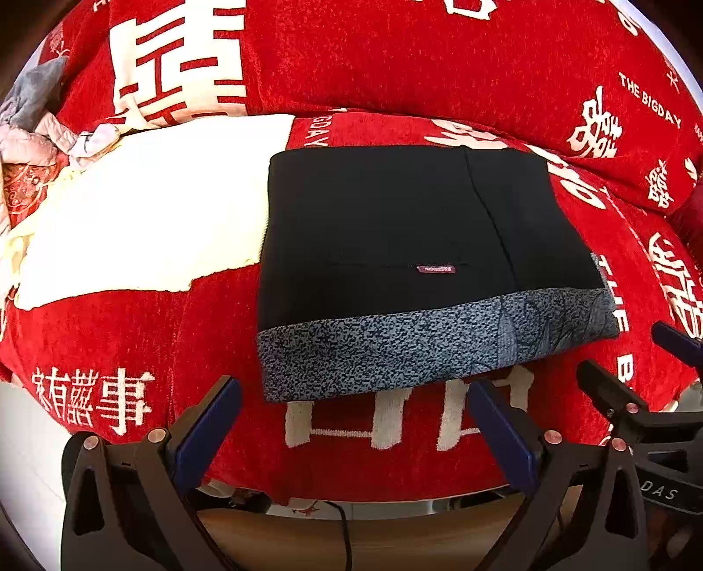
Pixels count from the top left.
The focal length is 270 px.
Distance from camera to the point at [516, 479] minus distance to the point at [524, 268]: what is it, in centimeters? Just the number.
-8.9
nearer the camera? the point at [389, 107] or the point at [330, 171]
point at [330, 171]
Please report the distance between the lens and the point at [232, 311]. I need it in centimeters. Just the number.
19.9
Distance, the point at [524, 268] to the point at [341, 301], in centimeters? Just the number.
11.8
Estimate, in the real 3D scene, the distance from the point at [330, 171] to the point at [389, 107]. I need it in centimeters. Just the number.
31.7
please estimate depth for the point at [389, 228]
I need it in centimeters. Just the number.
16.1
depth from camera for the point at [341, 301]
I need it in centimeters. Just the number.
13.8
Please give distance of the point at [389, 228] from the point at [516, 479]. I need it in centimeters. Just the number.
14.5
